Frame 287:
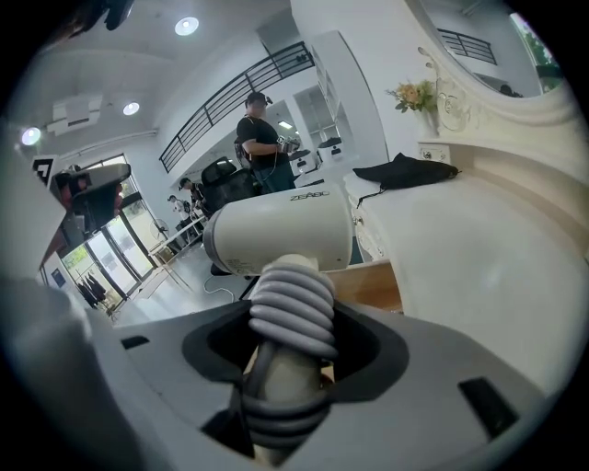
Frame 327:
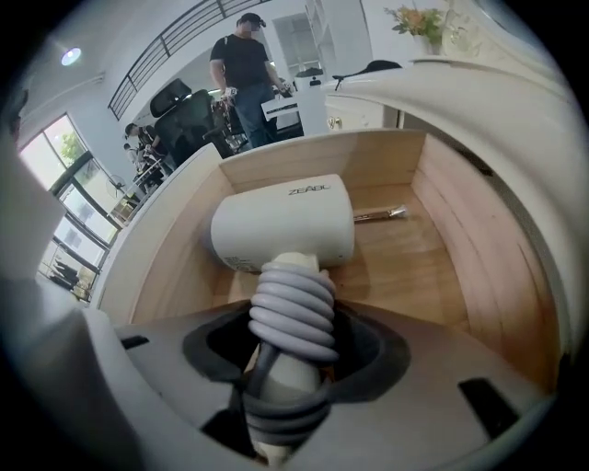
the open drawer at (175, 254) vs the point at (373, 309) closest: the point at (373, 309)
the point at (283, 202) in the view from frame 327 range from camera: 0.10m
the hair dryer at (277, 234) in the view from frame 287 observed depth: 0.09m
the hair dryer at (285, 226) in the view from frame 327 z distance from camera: 0.09m
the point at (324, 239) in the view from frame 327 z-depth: 0.09m
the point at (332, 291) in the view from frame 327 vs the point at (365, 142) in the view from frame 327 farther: the point at (365, 142) in the view from frame 327
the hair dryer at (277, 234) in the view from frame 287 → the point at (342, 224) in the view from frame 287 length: 0.04m
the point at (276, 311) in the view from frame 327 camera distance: 0.07m
